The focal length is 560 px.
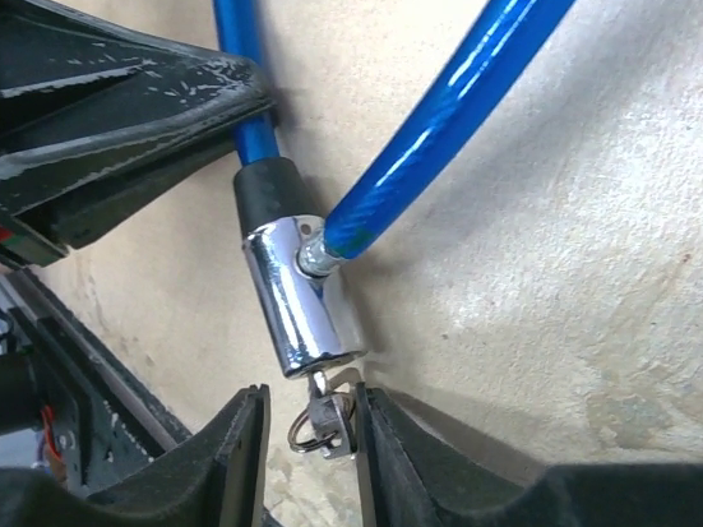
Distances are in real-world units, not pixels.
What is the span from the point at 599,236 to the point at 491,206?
25 millimetres

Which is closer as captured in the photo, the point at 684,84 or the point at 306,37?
the point at 684,84

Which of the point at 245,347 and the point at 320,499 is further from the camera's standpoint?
the point at 245,347

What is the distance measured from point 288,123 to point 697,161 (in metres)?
0.12

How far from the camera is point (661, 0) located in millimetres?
101

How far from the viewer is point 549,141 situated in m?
0.12

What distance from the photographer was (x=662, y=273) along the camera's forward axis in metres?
0.10

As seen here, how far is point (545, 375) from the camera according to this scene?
0.408ft

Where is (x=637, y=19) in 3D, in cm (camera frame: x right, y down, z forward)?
(5.1, -4.4, 10.4)

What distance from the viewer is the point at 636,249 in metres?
0.11

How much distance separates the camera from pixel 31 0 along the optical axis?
156 millimetres

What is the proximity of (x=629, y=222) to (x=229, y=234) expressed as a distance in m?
0.14

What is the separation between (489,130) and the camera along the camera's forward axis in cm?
12.8

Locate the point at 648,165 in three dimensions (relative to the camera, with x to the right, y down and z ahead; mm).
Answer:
(54, -18, 105)

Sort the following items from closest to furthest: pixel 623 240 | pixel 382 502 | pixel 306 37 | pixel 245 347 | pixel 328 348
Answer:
pixel 382 502, pixel 623 240, pixel 328 348, pixel 306 37, pixel 245 347

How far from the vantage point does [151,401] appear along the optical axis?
294mm

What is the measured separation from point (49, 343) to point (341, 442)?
13.81 inches

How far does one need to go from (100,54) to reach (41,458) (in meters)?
0.40

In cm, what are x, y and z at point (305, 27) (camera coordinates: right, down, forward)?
(-1.4, -7.1, 16.9)

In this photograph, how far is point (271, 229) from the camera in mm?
147

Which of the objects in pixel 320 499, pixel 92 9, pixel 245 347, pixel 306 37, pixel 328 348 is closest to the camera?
pixel 328 348

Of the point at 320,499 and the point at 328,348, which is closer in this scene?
the point at 328,348
